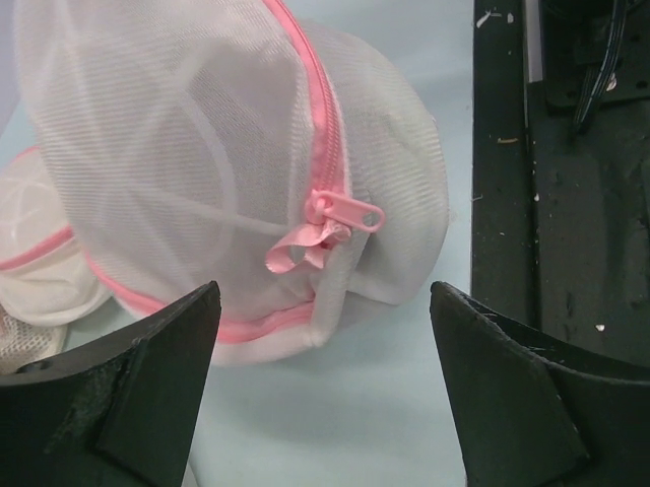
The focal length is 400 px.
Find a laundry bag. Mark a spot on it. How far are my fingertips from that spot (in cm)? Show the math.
Where the fingertips would meet: pixel (323, 293), depth ~ 14.9 cm
Laundry bag: pixel (231, 142), depth ~ 13.2 cm
Ahead = object depth - fingertip depth = 13.2 - 14.9 = -1.7 cm
Right of the fingertips ~ -3.1 cm
Down from the fingertips ~ -5.2 cm
Total distance = sqrt(ahead**2 + right**2 + down**2) = sqrt((-1.7)**2 + (-3.1)**2 + (-5.2)**2) = 6.3 cm
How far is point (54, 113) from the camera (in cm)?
14.7
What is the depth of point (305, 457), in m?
0.26
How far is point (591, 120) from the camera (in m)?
0.27
